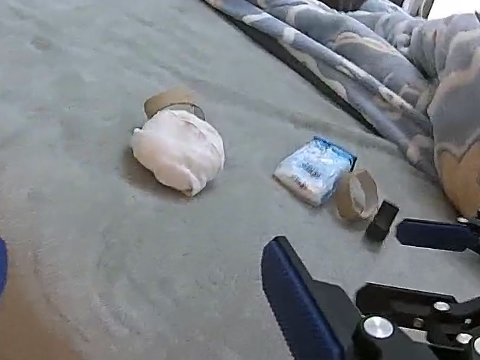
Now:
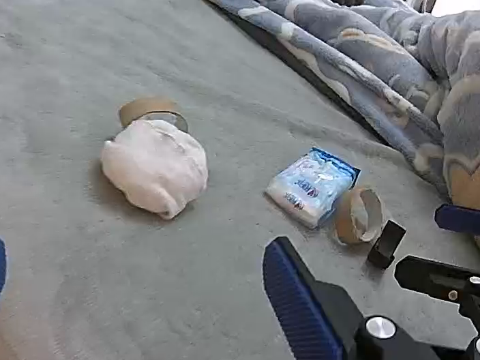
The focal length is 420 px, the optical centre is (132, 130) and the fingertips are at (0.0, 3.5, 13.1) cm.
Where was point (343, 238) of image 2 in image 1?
[344, 214]
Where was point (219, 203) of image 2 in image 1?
[234, 182]
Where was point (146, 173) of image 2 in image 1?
[173, 155]
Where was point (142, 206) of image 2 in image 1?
[168, 184]
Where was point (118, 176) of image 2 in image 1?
[147, 159]
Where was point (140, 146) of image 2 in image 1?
[166, 132]
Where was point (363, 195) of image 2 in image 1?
[360, 177]
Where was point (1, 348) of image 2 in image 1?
[47, 309]
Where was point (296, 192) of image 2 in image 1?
[300, 174]
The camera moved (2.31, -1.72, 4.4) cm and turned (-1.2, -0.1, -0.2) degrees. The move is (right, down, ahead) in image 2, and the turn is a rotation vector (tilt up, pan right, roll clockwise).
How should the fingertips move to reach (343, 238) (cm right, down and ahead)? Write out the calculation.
In image 1: (344, 214)
Lens distortion: too large to triangulate
Depth ≈ 30.3 cm
Right of the camera ≈ 17.2 cm
Down from the camera ≈ 8.7 cm
From the fingertips = (right, down, depth) − fingertips = (17.2, 8.7, 30.3) − (0.0, 3.5, 13.1) = (17.2, 5.2, 17.2) cm
Between the fingers? no
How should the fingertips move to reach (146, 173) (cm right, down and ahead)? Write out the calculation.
In image 1: (173, 155)
Lens distortion: small
Without the rotation = (173, 155) rotated by (1.2, 0.1, 0.2) degrees = (174, 146)
Disparity in x = 174 − 146 = 28 px
Pixels from centre = 174 − 132 = 42 px
Depth = (focal length × move right − pixels from centre × move ahead) ÷ disparity = (420 × 2.31 − 42 × 4.4) ÷ 28 = (970.2 − 184.8) ÷ 28 = 785.4 ÷ 28 = 28.1 cm
Right of the camera = (x − centre x) × depth ÷ focal length = (146 − 132) × 28.1 ÷ 420 = 0.9 cm
Down from the camera = (y − centre y) × depth ÷ focal length = (173 − 130) × 28.1 ÷ 420 = 2.9 cm
From the fingertips = (right, down, depth) − fingertips = (0.9, 2.9, 28.1) − (0.0, 3.5, 13.1) = (0.9, -0.6, 15.0) cm
Between the fingers? no
